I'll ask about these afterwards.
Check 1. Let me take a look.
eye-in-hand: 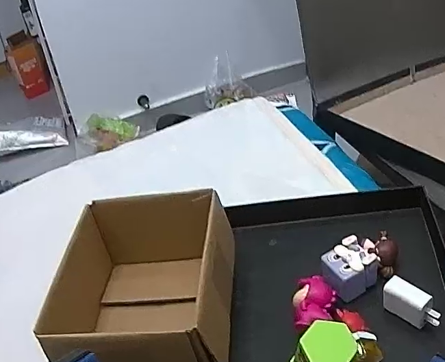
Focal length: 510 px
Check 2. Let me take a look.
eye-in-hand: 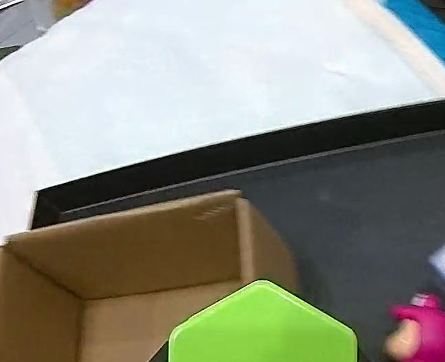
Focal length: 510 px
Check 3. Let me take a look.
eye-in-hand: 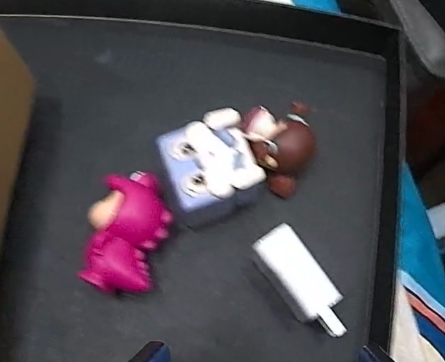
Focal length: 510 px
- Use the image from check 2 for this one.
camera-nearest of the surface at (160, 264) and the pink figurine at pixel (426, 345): The pink figurine at pixel (426, 345).
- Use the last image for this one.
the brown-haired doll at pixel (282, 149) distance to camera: 28cm.
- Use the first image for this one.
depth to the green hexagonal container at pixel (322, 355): 41cm.
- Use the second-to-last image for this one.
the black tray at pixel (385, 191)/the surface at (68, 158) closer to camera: The black tray at pixel (385, 191).
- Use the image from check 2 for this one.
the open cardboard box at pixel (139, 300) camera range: 34cm.
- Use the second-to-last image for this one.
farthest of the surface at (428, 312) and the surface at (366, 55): The surface at (366, 55).
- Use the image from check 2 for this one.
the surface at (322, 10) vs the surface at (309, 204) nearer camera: The surface at (309, 204).
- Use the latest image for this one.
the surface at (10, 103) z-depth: 26cm.
